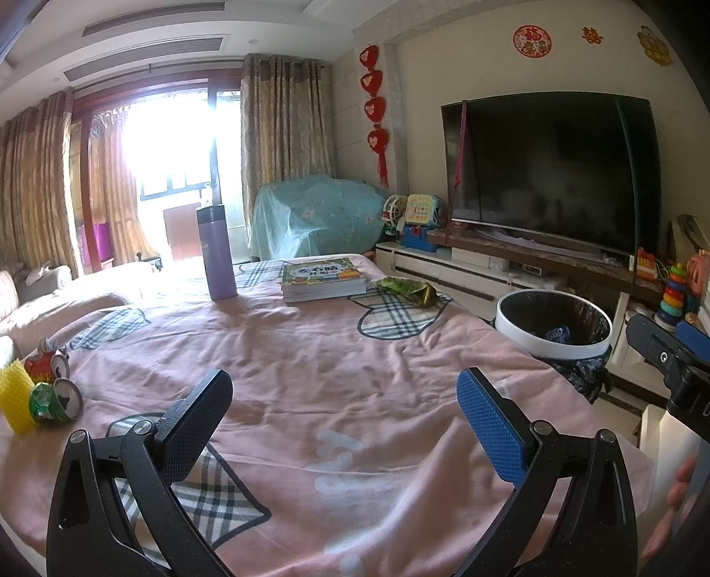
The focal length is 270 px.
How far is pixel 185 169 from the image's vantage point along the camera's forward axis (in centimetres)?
300.6

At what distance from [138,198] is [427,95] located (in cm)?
344.8

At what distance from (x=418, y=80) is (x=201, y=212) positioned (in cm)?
186.0

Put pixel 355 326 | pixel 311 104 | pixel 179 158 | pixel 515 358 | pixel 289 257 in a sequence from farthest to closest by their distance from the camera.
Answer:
pixel 179 158
pixel 311 104
pixel 289 257
pixel 355 326
pixel 515 358

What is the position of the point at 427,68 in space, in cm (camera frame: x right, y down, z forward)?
(59.5, -154.5, 135.5)

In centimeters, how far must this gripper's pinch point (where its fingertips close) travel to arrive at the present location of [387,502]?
11.0

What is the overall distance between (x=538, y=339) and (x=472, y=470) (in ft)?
0.622

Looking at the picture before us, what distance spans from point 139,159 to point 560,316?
4.079 metres

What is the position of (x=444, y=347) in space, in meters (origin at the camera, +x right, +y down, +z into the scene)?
(0.129, 0.069, 0.320)

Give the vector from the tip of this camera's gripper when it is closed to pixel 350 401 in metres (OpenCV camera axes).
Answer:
(0.009, 0.070, 0.118)

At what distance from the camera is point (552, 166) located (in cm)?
86.5

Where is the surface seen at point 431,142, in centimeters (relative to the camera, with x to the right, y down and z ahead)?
(61.1, -101.7, 159.2)

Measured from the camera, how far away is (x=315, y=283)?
0.495m

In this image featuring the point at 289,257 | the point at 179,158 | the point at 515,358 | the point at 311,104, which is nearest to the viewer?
the point at 515,358

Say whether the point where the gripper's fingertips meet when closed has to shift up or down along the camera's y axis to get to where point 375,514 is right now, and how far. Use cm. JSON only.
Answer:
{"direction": "down", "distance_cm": 10.8}

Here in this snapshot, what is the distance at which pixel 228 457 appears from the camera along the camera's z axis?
0.580 ft

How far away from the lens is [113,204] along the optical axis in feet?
8.092

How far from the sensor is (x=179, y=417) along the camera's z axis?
0.067 m

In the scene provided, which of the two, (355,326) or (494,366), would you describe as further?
(355,326)

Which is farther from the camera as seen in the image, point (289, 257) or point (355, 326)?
point (289, 257)

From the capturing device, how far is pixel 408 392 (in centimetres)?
25.3

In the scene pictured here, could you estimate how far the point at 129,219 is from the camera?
2676mm

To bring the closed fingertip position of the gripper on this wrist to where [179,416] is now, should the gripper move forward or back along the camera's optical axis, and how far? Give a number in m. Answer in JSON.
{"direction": "back", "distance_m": 0.063}

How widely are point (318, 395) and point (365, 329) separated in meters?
0.144

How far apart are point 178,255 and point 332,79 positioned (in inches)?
112.83

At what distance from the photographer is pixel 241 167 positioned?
2237 mm

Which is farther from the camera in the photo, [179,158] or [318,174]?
[179,158]
